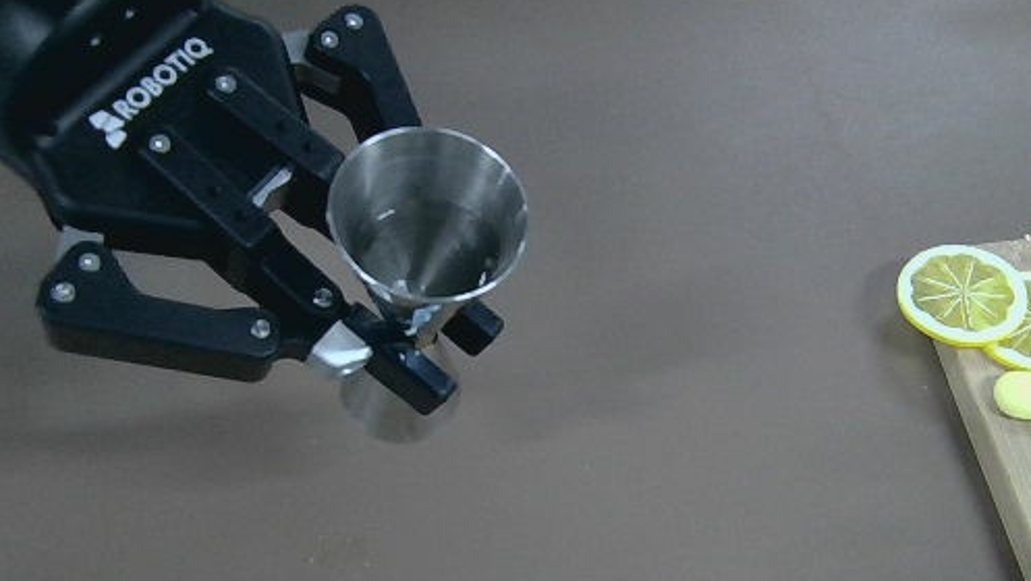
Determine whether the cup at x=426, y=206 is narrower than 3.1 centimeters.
nope
